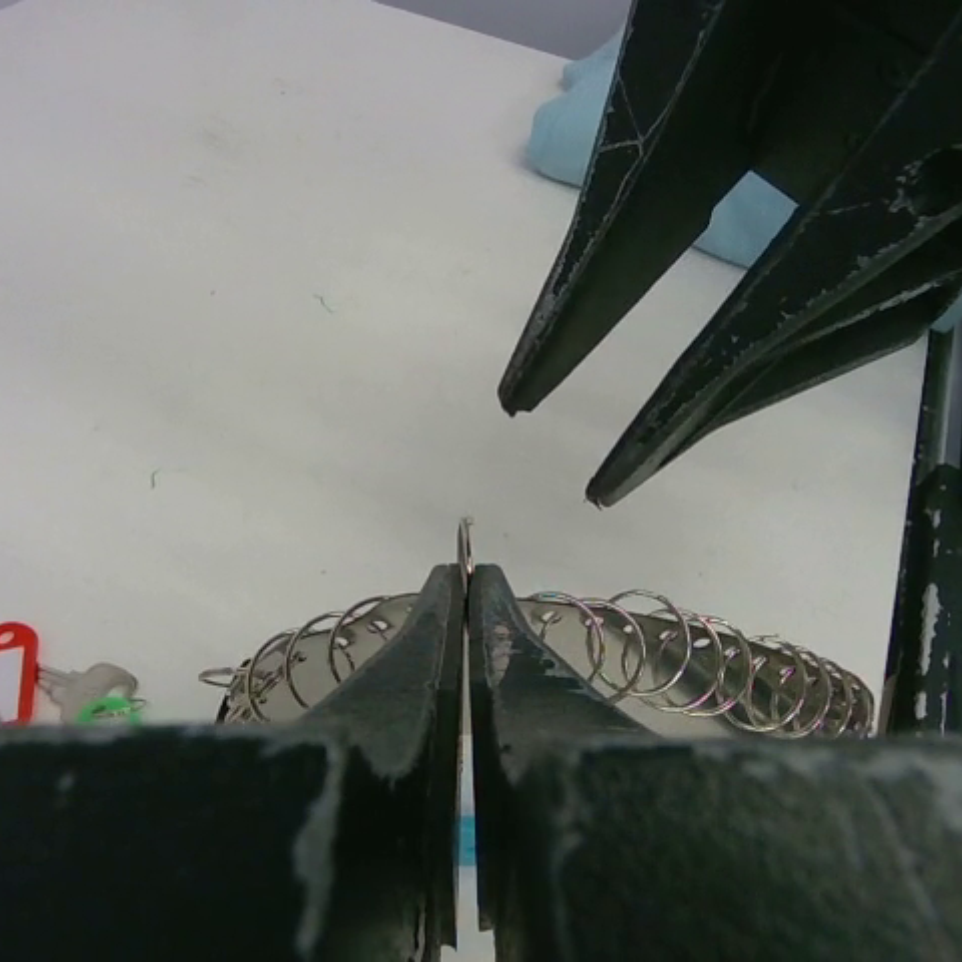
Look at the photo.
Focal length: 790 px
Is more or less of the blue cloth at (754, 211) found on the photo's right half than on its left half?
more
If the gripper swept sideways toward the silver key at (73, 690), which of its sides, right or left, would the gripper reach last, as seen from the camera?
left
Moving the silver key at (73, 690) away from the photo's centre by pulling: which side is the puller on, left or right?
left
